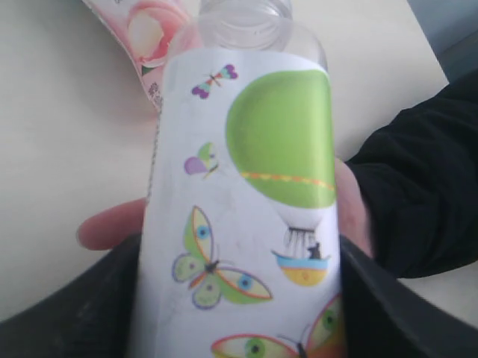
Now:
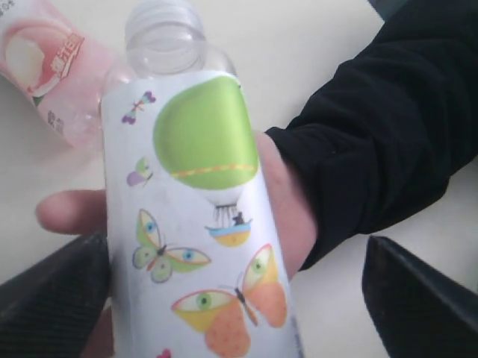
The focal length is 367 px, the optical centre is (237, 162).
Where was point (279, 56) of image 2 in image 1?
[345, 86]
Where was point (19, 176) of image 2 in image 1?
[108, 131]
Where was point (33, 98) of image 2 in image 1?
[142, 67]
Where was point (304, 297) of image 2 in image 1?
hidden
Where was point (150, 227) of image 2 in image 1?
moved
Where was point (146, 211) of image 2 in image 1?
moved
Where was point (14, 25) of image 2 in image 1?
[144, 1]
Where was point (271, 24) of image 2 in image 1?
[344, 55]
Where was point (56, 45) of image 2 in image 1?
[174, 27]
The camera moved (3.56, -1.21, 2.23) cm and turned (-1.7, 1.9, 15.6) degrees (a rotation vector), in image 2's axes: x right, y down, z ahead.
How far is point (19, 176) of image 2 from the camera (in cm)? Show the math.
Same point in image 1: (108, 131)
Lens distortion: small
Without the rotation = (108, 131) rotated by (1.7, -1.9, -15.6) degrees = (89, 158)
Parallax in x = 89 − 19 = 70 px
Pixels from centre = 89 − 237 = -148 px
Depth = (focal length × move right − pixels from centre × move ahead) ÷ parallax = (367 × 3.56 − (-148) × 2.23) ÷ 70 = (1306.52 − (-330.04)) ÷ 70 = 1636.56 ÷ 70 = 23.4 cm
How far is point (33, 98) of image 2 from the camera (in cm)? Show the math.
Same point in image 1: (142, 67)
Lens distortion: small
Without the rotation = (142, 67) rotated by (1.7, -1.9, -15.6) degrees = (104, 86)
Parallax in x = 104 − 33 = 71 px
Pixels from centre = 104 − 237 = -133 px
Depth = (focal length × move right − pixels from centre × move ahead) ÷ parallax = (367 × 3.56 − (-133) × 2.23) ÷ 71 = (1306.52 − (-296.59)) ÷ 71 = 1603.11 ÷ 71 = 22.6 cm
